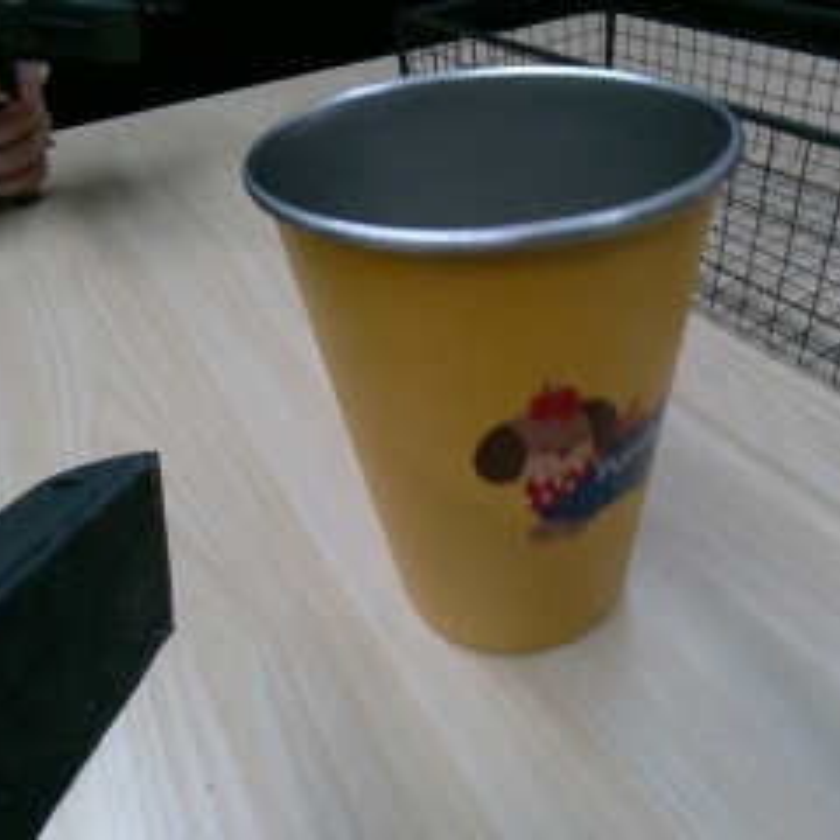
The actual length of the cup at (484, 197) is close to 10.9 cm.
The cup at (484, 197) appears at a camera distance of 18.0 cm.
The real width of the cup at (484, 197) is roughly 6.8 cm.
